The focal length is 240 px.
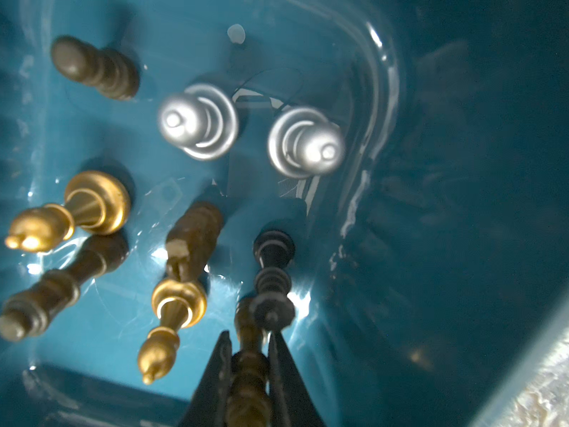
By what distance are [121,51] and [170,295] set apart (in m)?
0.090

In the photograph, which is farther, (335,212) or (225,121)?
(335,212)

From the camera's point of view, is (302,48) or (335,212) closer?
(302,48)

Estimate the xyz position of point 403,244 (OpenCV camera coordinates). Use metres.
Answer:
(0.039, 0.010, 0.087)

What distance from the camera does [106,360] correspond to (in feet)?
0.381

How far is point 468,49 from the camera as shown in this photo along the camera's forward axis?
0.232ft

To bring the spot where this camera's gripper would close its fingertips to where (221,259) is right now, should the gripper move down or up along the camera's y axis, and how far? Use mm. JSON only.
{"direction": "up", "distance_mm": 29}

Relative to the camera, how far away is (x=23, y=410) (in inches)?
4.19

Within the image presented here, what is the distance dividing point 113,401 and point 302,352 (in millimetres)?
110

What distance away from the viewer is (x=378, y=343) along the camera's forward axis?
0.087m

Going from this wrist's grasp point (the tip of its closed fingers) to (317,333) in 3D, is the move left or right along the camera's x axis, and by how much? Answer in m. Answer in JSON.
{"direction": "right", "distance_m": 0.028}

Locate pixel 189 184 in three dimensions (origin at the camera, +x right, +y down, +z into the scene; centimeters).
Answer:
(-4.0, -1.2, 9.5)

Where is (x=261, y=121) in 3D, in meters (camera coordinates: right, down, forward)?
(-0.010, -0.033, 0.092)

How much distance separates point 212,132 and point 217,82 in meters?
0.022

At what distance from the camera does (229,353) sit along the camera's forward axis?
81 mm

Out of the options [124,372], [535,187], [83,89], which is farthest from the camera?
[124,372]

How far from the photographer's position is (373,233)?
101 mm

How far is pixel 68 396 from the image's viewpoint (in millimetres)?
119

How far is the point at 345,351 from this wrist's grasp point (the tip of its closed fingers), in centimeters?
3.7

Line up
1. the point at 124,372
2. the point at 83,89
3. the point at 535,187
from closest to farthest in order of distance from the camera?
the point at 535,187
the point at 83,89
the point at 124,372

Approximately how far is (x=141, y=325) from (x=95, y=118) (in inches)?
3.61

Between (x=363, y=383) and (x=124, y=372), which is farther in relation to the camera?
(x=124, y=372)

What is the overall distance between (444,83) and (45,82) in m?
0.137

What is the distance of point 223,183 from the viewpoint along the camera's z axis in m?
0.097

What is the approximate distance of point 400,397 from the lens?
0.075 meters

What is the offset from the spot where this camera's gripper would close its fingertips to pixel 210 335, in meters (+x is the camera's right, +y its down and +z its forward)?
(-0.026, 0.009, 0.024)

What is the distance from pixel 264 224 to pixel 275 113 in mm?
43
